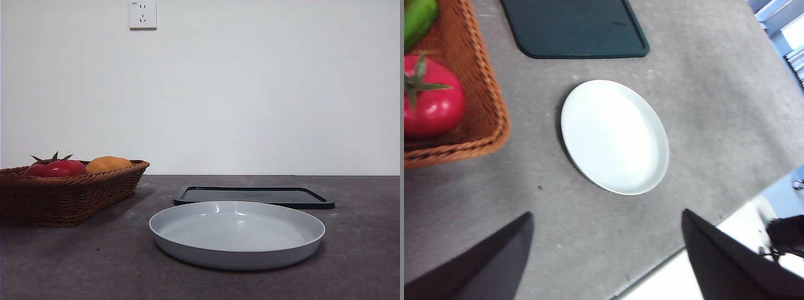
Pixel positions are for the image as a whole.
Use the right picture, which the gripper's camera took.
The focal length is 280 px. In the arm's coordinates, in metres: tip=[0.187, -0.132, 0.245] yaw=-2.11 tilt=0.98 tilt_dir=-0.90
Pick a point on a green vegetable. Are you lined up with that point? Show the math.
Green vegetable: at (416, 18)
Where the gripper would land if lowered straight down: (509, 277)
Error right in the picture ≈ -0.152 m
Error up in the picture ≈ 0.245 m
Picture right, in the arm's axes = (cos(yaw), sin(yaw)) = (cos(-2.11), sin(-2.11)) = (-0.513, -0.858)
Picture up, in the arm's axes = (-sin(yaw), cos(yaw)) = (0.858, -0.513)
Move = error right × picture right + error up × picture up = -0.152 × (-0.513, -0.858) + 0.245 × (0.858, -0.513) = (0.288, 0.005) m
Target = tip + move = (0.187, -0.132) + (0.288, 0.005) = (0.475, -0.127) m
Distance to move = √(0.288² + 0.005²) = 0.288 m
Lined up (within 0.02 m)? 0.288 ≥ 0.02, so no
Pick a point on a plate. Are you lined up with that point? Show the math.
Plate: at (615, 135)
Where the gripper would land if lowered straight down: (509, 277)
Error right in the picture ≈ 0.123 m
Error up in the picture ≈ 0.205 m
Picture right, in the arm's axes = (cos(yaw), sin(yaw)) = (cos(-2.11), sin(-2.11)) = (-0.513, -0.858)
Picture up, in the arm's axes = (-sin(yaw), cos(yaw)) = (0.858, -0.513)
Move = error right × picture right + error up × picture up = 0.123 × (-0.513, -0.858) + 0.205 × (0.858, -0.513) = (0.113, -0.211) m
Target = tip + move = (0.187, -0.132) + (0.113, -0.211) = (0.300, -0.343) m
Distance to move = √(0.113² + (-0.211)²) = 0.239 m
Lined up (within 0.02 m)? 0.239 ≥ 0.02, so no
